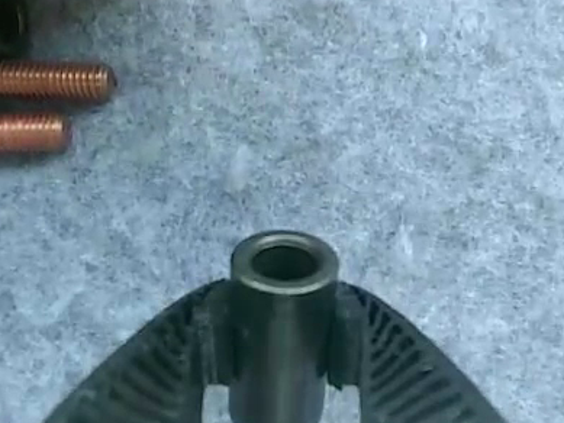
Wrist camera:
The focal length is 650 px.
If I'm looking through this camera, how far away is the black sleeve at (x=277, y=299)?

~10.8cm

Who is nearer to the camera, the spot at pixel (x=96, y=7) or the spot at pixel (x=350, y=313)?

The spot at pixel (x=350, y=313)

Please report the distance between the lens and the spot at pixel (x=270, y=177).

~16.3cm

